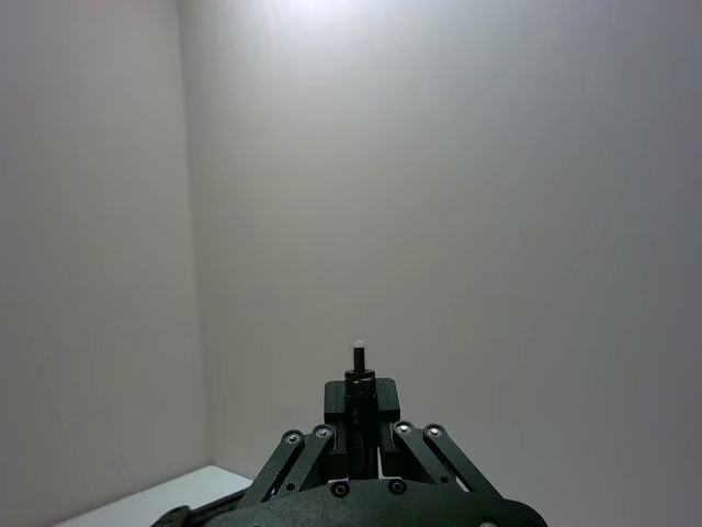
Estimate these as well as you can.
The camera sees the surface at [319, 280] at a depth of 665 millimetres.
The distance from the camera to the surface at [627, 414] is 404 millimetres.
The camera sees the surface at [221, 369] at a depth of 865 millimetres.
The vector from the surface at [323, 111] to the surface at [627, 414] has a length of 531 millimetres.
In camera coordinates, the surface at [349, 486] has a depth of 110 millimetres.
